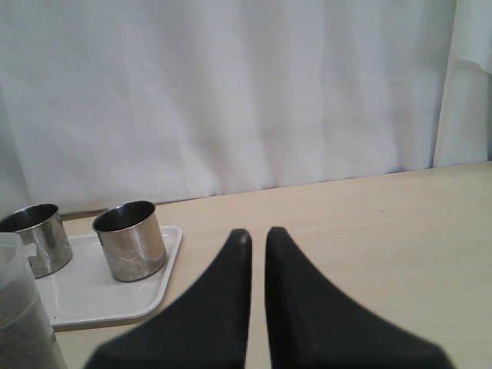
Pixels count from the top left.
What is the longest dimension of the shiny round steel mug at [131, 263]?
a) 0.222 m
b) 0.078 m
c) 0.110 m
d) 0.156 m
c
teleop here, will the shiny round steel mug at [131, 263] fit between the pads at 0.1 m open?
a) No
b) Yes
b
camera to the tray distance pls
a) 1.628 m
b) 0.499 m
c) 2.939 m
d) 0.901 m
b
Give me the depth of the shiny round steel mug at [131, 263].
a) 0.502 m
b) 0.119 m
c) 0.244 m
a
